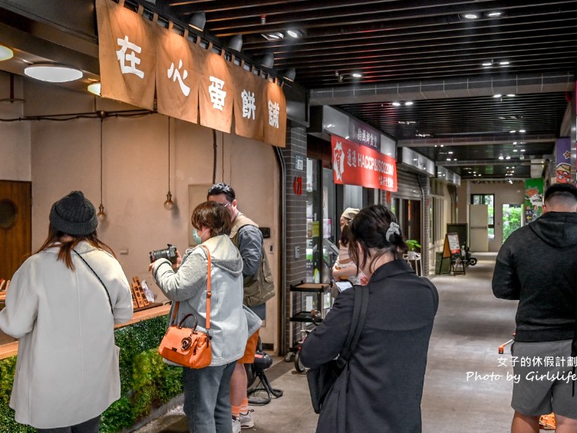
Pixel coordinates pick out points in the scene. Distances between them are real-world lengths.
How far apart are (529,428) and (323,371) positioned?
1536mm

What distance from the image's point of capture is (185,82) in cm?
420

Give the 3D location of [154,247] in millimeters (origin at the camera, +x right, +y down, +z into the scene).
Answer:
(-1571, 365, 6878)

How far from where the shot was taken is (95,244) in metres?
2.80

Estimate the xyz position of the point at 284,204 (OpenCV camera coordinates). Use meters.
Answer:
(-0.05, -0.13, 6.63)

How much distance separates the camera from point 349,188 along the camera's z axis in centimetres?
1027

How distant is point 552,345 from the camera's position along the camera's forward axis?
2.94m

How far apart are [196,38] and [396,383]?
10.9 feet

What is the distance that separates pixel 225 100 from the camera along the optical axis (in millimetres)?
4757

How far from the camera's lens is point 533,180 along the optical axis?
65.5 feet

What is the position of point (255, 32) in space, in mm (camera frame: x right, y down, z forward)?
(-266, -1500, 4791)

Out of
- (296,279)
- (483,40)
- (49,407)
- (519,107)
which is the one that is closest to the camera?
(49,407)

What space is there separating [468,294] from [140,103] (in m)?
10.2

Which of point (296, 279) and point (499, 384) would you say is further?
point (296, 279)

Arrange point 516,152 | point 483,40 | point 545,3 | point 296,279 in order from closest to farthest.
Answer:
point 545,3 → point 483,40 → point 296,279 → point 516,152

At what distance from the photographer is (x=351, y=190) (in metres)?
10.4

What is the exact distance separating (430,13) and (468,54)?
49.5 inches

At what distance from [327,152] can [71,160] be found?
3491 millimetres

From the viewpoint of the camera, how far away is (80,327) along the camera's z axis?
103 inches

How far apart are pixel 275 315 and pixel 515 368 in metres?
3.93

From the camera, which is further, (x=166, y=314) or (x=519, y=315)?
(x=166, y=314)

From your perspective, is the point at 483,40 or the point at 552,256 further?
the point at 483,40

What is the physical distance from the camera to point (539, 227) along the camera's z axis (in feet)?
9.94
